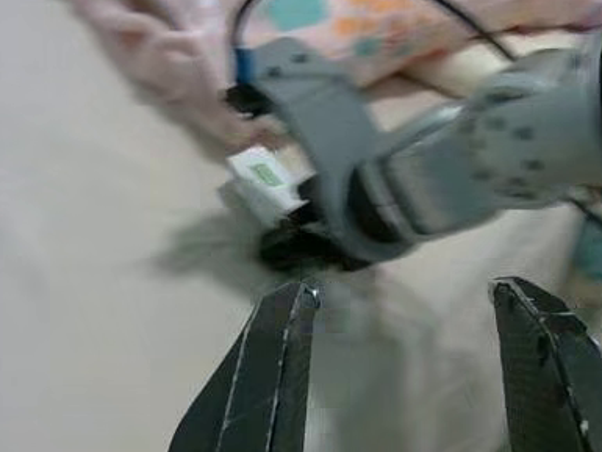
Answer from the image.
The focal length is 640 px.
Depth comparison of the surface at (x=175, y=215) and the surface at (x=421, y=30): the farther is the surface at (x=421, y=30).
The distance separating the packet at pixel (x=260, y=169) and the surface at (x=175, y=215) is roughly 6.4 centimetres.
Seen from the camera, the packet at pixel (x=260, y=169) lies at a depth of 43.7 centimetres.
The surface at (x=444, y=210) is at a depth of 29.5 centimetres.
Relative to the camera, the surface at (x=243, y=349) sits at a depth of 8.4 centimetres.
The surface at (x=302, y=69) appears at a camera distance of 34.9 centimetres.
